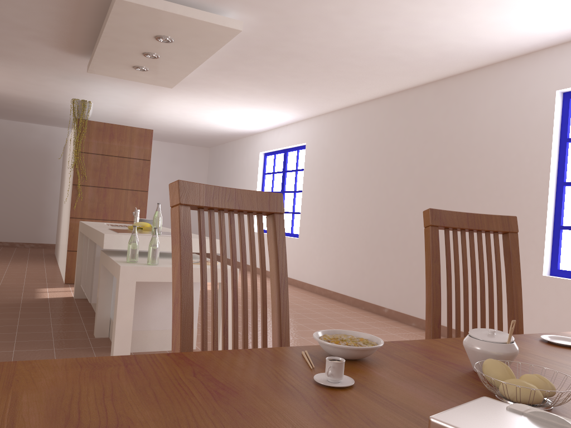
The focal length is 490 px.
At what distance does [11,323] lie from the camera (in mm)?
3896

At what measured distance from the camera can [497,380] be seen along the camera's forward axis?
0.79 meters

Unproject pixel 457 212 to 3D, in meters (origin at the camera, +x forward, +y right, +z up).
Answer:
(1.57, 0.55, 0.00)

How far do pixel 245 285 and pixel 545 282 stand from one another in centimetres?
334

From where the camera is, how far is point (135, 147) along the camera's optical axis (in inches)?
247

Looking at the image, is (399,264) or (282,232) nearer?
(282,232)

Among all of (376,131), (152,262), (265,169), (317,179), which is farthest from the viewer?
(265,169)

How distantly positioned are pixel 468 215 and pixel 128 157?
5.36 meters

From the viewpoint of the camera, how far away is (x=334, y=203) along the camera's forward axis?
654cm

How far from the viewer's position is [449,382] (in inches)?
33.0

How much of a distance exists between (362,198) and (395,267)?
3.34ft

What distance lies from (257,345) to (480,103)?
3.97 metres

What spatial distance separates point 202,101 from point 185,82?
96 cm

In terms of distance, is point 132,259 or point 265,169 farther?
point 265,169

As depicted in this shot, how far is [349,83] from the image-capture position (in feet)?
17.5

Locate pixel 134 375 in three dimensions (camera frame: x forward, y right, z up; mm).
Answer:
(750, -229, -246)

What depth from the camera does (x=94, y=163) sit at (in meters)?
6.06

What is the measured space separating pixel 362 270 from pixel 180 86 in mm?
3124

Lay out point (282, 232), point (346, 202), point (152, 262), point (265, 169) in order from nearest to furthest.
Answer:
1. point (282, 232)
2. point (152, 262)
3. point (346, 202)
4. point (265, 169)

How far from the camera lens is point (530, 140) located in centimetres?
399

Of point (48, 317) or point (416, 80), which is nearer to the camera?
point (48, 317)

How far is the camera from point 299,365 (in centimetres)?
87

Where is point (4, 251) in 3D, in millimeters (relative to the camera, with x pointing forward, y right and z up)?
(9019, -5131, -676)
